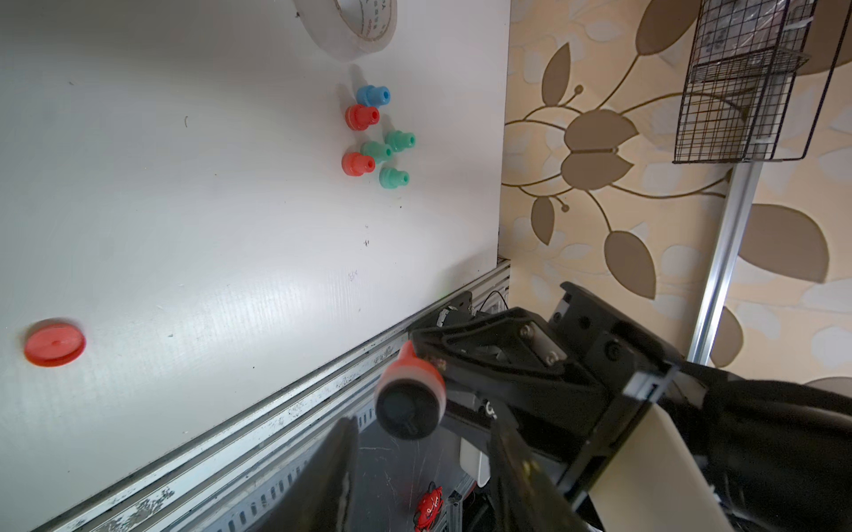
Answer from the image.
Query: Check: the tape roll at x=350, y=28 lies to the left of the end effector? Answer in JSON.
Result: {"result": true}
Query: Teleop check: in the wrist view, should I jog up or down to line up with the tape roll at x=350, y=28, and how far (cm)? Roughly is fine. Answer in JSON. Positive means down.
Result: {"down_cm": -15}
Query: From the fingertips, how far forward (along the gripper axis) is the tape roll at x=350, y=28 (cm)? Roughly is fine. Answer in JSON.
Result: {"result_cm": 29}
